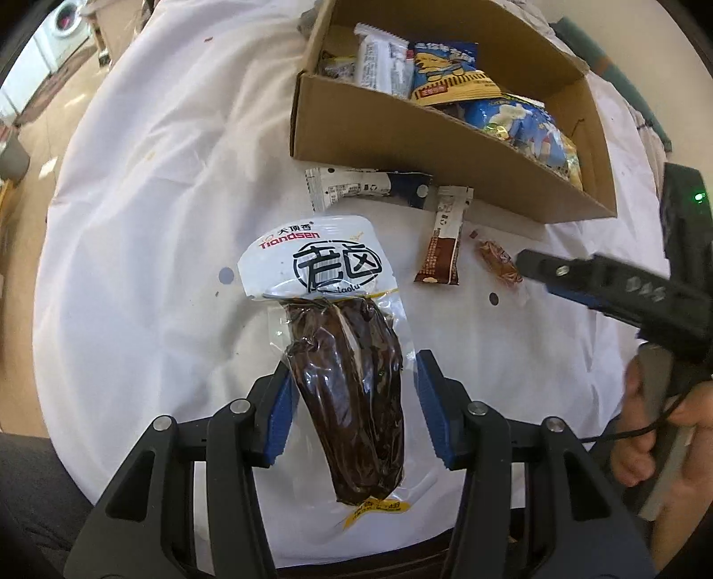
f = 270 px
The point at column 207, row 86 and the white cloth at column 147, row 223 differ in depth, and the closer of them is the white cloth at column 147, row 223.
The point at column 559, row 235 sits 23.2 centimeters from the camera.
Looking through the camera, the point at column 262, row 242 is about 12.1 centimeters away.
From where the picture was taken, the point at column 516, row 390 is about 17.3 centimeters away.
The camera sees the point at column 414, row 230 at a depth of 18.4 centimeters.
